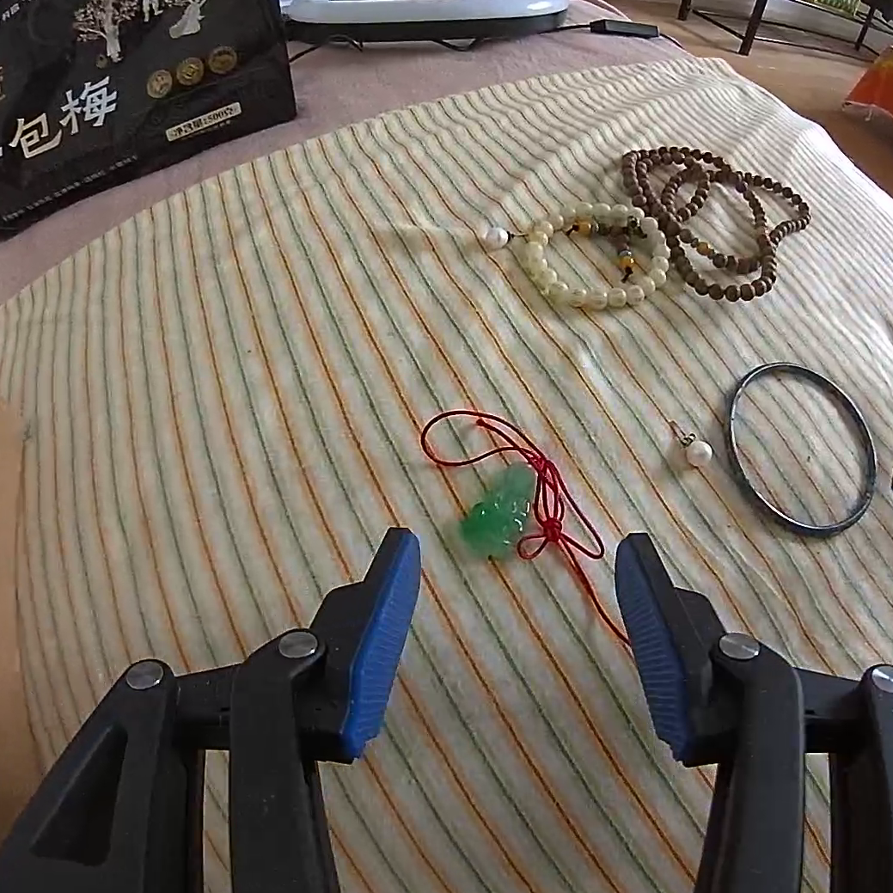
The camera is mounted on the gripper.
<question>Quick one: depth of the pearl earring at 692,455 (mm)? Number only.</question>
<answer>165</answer>
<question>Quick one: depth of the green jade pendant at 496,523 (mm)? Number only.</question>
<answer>147</answer>
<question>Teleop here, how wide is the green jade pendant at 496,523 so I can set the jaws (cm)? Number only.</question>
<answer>1.5</answer>
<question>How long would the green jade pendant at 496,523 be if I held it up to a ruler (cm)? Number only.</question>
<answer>3.0</answer>
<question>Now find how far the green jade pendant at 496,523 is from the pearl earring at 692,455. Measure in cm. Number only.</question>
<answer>6.8</answer>
